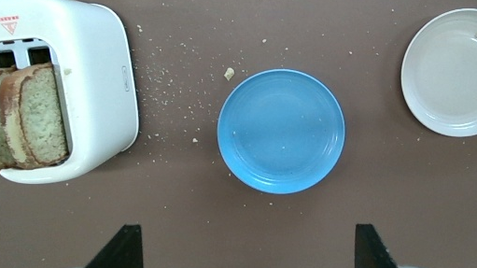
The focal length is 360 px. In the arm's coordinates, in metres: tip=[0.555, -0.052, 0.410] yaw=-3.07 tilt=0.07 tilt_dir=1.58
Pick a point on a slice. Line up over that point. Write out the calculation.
Slice: at (30, 105)
Spot straight below the gripper: (267, 94)
Offset right in the picture ≈ -0.243 m
Offset up in the picture ≈ 0.025 m (measured in the arm's xy plane; from this camera angle, the point appears below the landing spot)
Picture right, in the arm's axes = (cos(yaw), sin(yaw)) = (cos(-3.07), sin(-3.07)) = (-0.997, -0.072)
Picture up, in the arm's axes = (-sin(yaw), cos(yaw)) = (0.072, -0.997)
Move = offset right × picture right + offset up × picture up = -0.243 × (-0.997, -0.072) + 0.025 × (0.072, -0.997) = (0.244, -0.007) m
Goal = tip + move = (0.555, -0.052) + (0.244, -0.007) = (0.799, -0.059) m
Length of the move = √(0.244² + (-0.007)²) = 0.244 m
Lined up before moving (within 0.02 m)? 0.244 ≥ 0.02, so no
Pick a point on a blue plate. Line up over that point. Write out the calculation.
Blue plate: at (281, 121)
Spot straight below the gripper: (267, 94)
Offset right in the picture ≈ 0.021 m
Offset up in the picture ≈ -0.044 m
Picture right, in the arm's axes = (cos(yaw), sin(yaw)) = (cos(-3.07), sin(-3.07)) = (-0.997, -0.072)
Picture up, in the arm's axes = (-sin(yaw), cos(yaw)) = (0.072, -0.997)
Move = offset right × picture right + offset up × picture up = 0.021 × (-0.997, -0.072) + (-0.044) × (0.072, -0.997) = (-0.024, 0.042) m
Goal = tip + move = (0.555, -0.052) + (-0.024, 0.042) = (0.531, -0.010) m
Length of the move = √((-0.024)² + 0.042²) = 0.048 m
Lined up before moving (within 0.02 m)? 0.048 ≥ 0.02, so no
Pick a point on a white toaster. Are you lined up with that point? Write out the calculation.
White toaster: at (21, 31)
Spot straight below the gripper: (267, 94)
Offset right in the picture ≈ -0.271 m
Offset up in the picture ≈ 0.103 m
Picture right, in the arm's axes = (cos(yaw), sin(yaw)) = (cos(-3.07), sin(-3.07)) = (-0.997, -0.072)
Picture up, in the arm's axes = (-sin(yaw), cos(yaw)) = (0.072, -0.997)
Move = offset right × picture right + offset up × picture up = -0.271 × (-0.997, -0.072) + 0.103 × (0.072, -0.997) = (0.278, -0.083) m
Goal = tip + move = (0.555, -0.052) + (0.278, -0.083) = (0.833, -0.135) m
Length of the move = √(0.278² + (-0.083)²) = 0.290 m
Lined up (within 0.02 m)? 0.290 ≥ 0.02, so no
